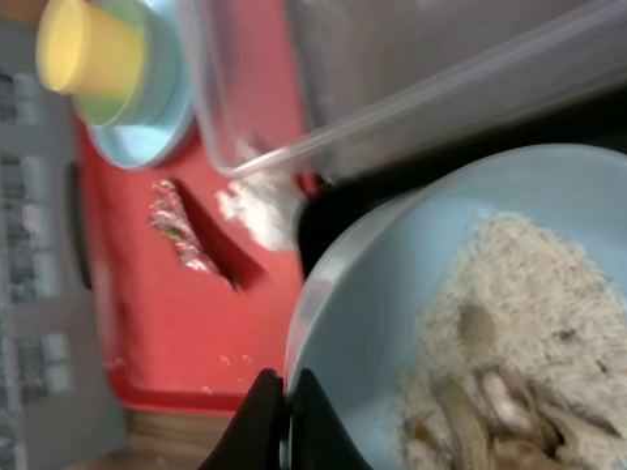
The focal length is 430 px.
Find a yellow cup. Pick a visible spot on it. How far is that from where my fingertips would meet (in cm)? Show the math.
Where the fingertips would meet: at (285, 389), depth: about 9.5 cm
Yellow cup: at (90, 46), depth: about 31.4 cm
Ahead = object depth - fingertip depth = 31.4 - 9.5 = 21.9 cm
Right of the fingertips: about -14.5 cm
Down from the fingertips: about -17.5 cm
Straight-line distance = sqrt(ahead^2 + right^2 + down^2) = sqrt(21.9^2 + (-14.5)^2 + (-17.5)^2) = 31.6 cm
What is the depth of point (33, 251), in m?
0.426
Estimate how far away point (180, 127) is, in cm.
35.6
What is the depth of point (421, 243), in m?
0.126
